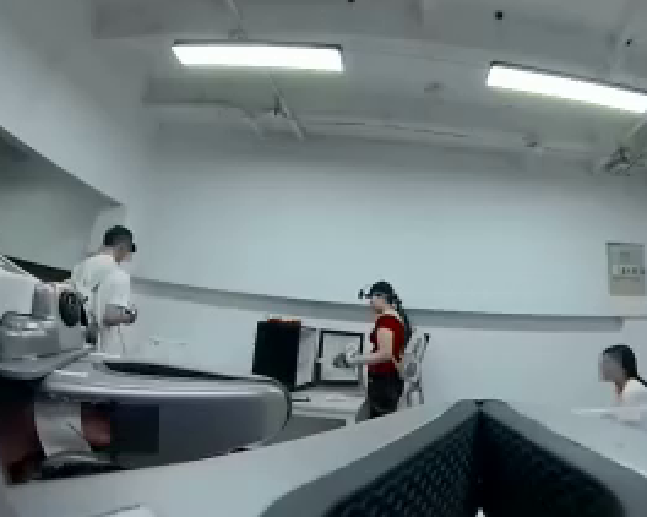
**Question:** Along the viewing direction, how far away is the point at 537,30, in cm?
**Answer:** About 205.3 centimetres

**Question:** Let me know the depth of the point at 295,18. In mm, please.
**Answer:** About 2510 millimetres

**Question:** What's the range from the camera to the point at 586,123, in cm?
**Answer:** About 266.4 centimetres

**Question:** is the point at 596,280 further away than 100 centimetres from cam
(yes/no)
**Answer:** Yes

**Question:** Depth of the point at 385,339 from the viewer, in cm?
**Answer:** About 269.1 centimetres

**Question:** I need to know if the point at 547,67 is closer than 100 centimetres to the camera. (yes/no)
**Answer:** No

